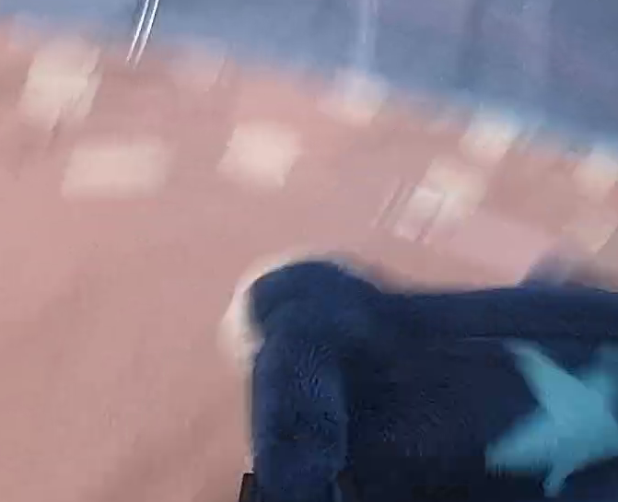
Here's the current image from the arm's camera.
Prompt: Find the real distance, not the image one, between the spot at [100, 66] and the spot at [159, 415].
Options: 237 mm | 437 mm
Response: 437 mm

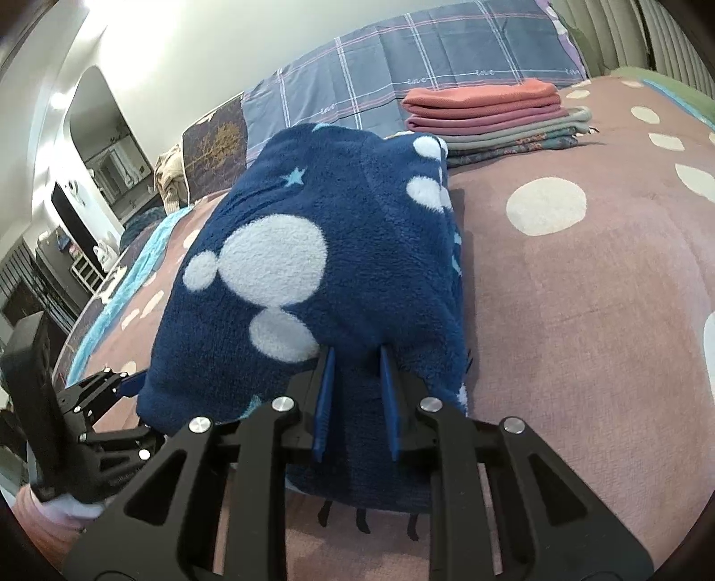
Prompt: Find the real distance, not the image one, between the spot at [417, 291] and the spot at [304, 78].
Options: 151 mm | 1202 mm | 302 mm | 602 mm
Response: 1202 mm

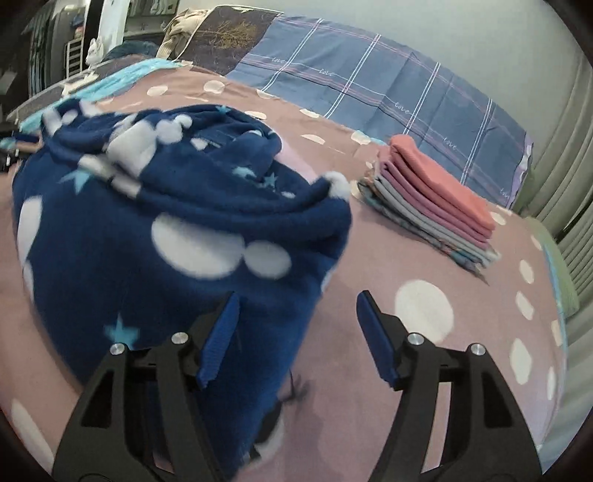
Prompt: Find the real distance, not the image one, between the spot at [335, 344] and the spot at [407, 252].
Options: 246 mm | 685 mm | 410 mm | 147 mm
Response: 147 mm

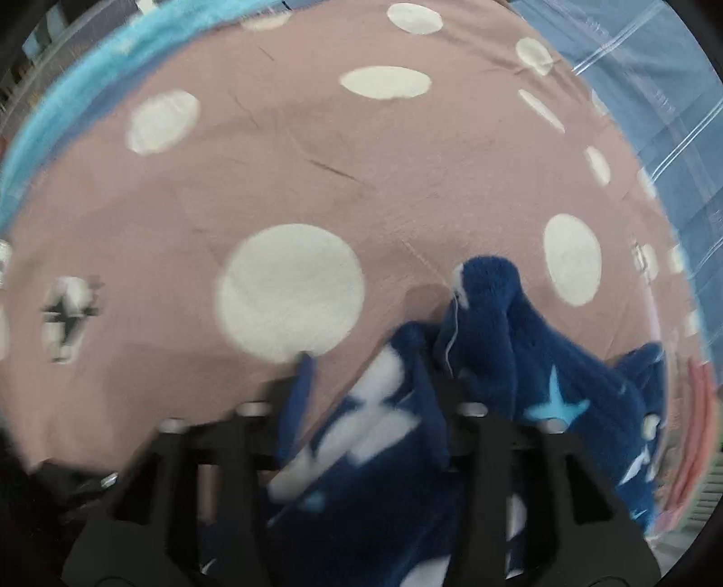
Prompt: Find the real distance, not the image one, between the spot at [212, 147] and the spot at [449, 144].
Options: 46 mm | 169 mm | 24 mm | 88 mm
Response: 169 mm

